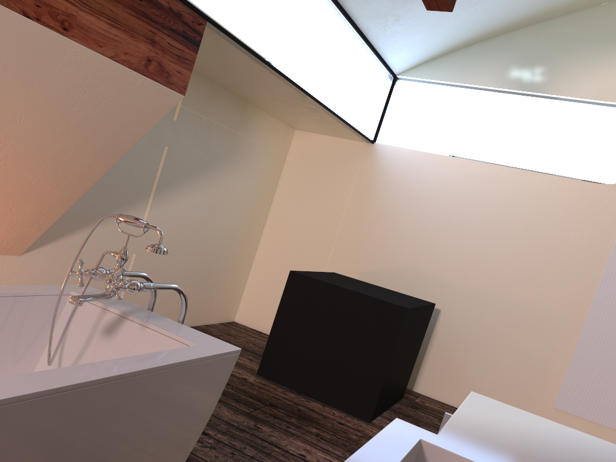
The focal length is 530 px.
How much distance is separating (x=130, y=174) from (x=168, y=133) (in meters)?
0.40

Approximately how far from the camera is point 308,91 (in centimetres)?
348

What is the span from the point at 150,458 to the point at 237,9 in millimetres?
2170

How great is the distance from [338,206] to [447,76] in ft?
4.65

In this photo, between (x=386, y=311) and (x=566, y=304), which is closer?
(x=386, y=311)

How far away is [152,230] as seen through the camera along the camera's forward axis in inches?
148

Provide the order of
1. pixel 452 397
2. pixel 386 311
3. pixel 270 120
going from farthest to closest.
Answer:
pixel 270 120 > pixel 452 397 > pixel 386 311

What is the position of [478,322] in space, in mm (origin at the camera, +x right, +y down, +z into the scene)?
(1342, 549, 4194)

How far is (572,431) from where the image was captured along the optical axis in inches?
47.4

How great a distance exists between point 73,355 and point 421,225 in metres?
3.11

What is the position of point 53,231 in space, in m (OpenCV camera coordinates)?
(-1.45, -0.12, 3.04)

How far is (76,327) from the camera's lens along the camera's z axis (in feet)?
6.54

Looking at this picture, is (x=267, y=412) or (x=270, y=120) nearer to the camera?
(x=267, y=412)

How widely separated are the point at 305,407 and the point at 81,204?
6.05 ft

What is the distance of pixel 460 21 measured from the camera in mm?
4008

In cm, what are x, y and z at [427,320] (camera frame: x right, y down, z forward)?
(89, 51, 396)

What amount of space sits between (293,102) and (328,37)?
0.50m

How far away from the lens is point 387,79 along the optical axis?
4624 mm

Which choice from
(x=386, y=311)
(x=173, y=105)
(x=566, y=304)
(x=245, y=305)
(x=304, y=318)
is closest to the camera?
(x=173, y=105)

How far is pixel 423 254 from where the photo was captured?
440 cm

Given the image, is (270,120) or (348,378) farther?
(270,120)

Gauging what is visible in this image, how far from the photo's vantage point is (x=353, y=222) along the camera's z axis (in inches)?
185

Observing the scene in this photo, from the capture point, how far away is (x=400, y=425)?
95 cm
